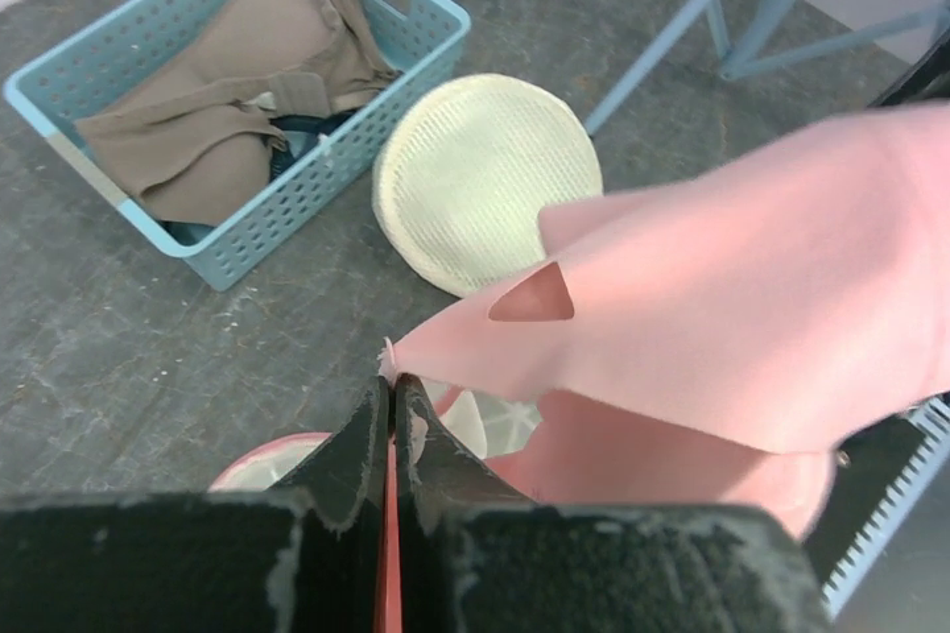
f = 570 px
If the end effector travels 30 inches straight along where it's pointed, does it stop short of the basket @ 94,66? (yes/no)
No.
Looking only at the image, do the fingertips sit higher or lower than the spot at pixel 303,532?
Higher.
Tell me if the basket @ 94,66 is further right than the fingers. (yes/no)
No.
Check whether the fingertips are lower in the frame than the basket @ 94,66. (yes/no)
Yes.
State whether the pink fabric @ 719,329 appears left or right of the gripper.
right
